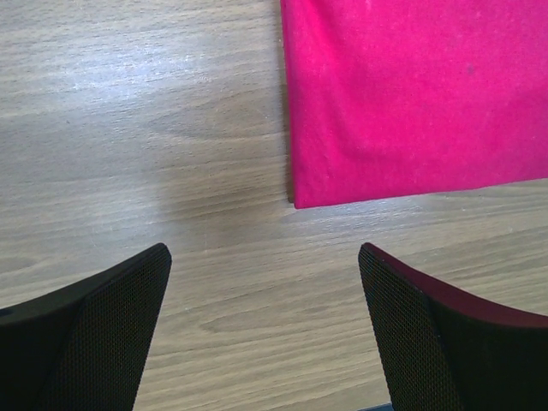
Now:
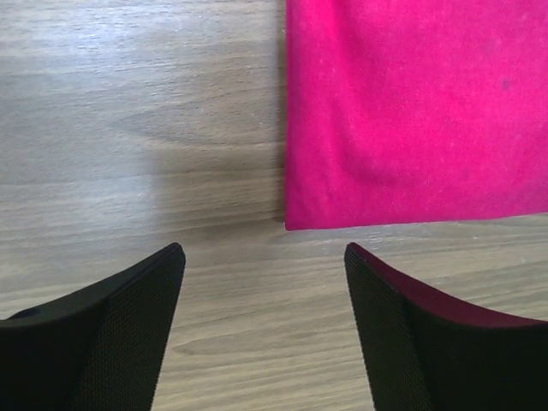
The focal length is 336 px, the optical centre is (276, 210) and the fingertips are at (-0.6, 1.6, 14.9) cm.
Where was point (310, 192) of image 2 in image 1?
[313, 173]
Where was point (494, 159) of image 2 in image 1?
[469, 134]
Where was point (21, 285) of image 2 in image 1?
[70, 270]
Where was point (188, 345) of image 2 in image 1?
[214, 322]
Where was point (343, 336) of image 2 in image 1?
[353, 309]
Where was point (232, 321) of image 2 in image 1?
[251, 298]
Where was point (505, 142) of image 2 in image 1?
[477, 118]
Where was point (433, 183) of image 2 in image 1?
[418, 158]
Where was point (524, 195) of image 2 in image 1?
[500, 164]
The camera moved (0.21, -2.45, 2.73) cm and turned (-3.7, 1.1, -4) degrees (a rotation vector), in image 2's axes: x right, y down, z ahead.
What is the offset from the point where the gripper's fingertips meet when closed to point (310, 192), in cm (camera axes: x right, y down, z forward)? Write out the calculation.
In image 1: (313, 173)
Lens distortion: small
Corrected for the turn = (313, 173) rotated by (3.7, -1.1, 4) degrees = (310, 153)
Parallax in y = 153 - 192 = -39 px
Pixels from centre = 153 - 210 = -57 px
Depth = (focal length * move down - pixels from centre * move ahead) / parallax = (336 * (-2.45) - (-57) * 2.73) / (-39) = (-823.2 - (-155.61)) / (-39) = -667.59 / (-39) = 17.1 cm
Right of the camera = (x - centre x) * depth / focal length = (310 - 276) * 17.1 / 336 = 1.7 cm
Down from the camera = (y - centre y) * depth / focal length = (192 - 210) * 17.1 / 336 = -0.9 cm
Offset = (right, down, depth) - fingertips = (1.7, -0.9, 17.1) - (-0.6, 1.6, 14.9) = (2.3, -2.5, 2.2) cm
Between the fingers? no
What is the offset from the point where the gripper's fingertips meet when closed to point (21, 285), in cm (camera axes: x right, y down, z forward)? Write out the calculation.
In image 1: (70, 270)
Lens distortion: small
Corrected for the turn = (70, 270) rotated by (3.7, -1.1, 4) degrees = (60, 234)
Parallax in y = 234 - 285 = -51 px
Pixels from centre = 234 - 210 = 24 px
Depth = (focal length * move down - pixels from centre * move ahead) / parallax = (336 * (-2.45) - 24 * 2.73) / (-51) = (-823.2 - 65.52) / (-51) = -888.72 / (-51) = 17.4 cm
Right of the camera: about -13.4 cm
Down from the camera: about 3.9 cm
Offset = (right, down, depth) - fingertips = (-13.4, 3.9, 17.4) - (-0.6, 1.6, 14.9) = (-12.8, 2.3, 2.5) cm
Between the fingers? no
